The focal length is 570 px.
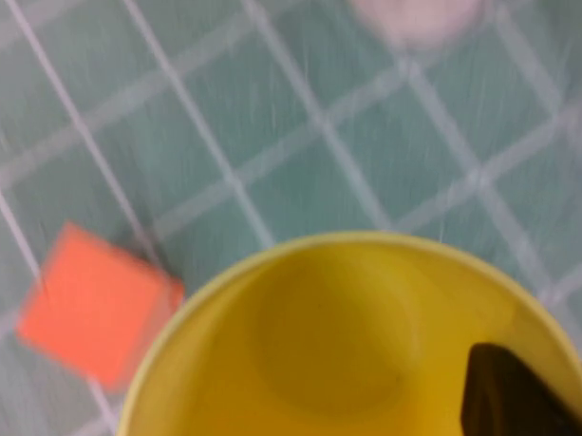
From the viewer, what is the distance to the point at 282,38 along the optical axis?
0.793ft

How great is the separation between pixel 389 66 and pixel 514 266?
0.096 metres

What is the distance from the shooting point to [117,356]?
7.22 inches

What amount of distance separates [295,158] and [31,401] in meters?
0.138

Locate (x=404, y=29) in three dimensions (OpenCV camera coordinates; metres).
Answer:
(0.047, -0.078, 0.243)

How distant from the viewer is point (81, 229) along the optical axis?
0.747 feet

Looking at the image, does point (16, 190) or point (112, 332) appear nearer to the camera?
point (112, 332)

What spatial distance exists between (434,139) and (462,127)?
0.042 feet

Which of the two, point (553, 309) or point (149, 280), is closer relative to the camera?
point (149, 280)

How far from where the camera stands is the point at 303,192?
0.232m

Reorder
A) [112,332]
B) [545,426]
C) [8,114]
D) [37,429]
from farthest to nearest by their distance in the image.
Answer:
[8,114]
[37,429]
[112,332]
[545,426]

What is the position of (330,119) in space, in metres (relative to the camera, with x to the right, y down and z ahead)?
(0.016, -0.041, 0.237)

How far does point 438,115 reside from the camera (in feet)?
0.783

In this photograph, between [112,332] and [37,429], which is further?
[37,429]

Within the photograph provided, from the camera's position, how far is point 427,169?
9.26 inches

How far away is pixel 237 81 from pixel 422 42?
0.078m

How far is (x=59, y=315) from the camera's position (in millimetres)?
185

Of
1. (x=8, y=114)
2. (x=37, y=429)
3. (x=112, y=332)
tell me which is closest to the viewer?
(x=112, y=332)

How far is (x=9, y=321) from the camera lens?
0.221 m

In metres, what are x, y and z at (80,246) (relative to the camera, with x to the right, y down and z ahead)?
(-0.069, 0.009, 0.188)

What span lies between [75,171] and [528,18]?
19.8cm

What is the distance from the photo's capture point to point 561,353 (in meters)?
0.097

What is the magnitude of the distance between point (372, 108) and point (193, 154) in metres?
0.076
